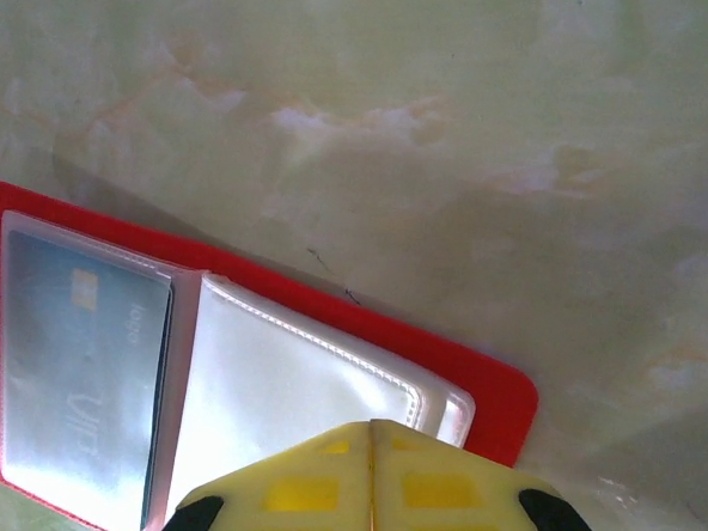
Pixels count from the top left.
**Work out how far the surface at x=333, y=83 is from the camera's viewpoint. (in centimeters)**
10.2 cm

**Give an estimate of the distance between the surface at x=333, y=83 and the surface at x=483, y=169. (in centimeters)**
3.8 cm

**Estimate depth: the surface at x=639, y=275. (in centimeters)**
8.3 cm

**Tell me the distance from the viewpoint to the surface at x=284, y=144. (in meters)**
0.110 m

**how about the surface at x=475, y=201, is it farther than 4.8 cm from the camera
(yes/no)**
yes

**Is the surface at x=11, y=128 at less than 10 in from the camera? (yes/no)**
yes

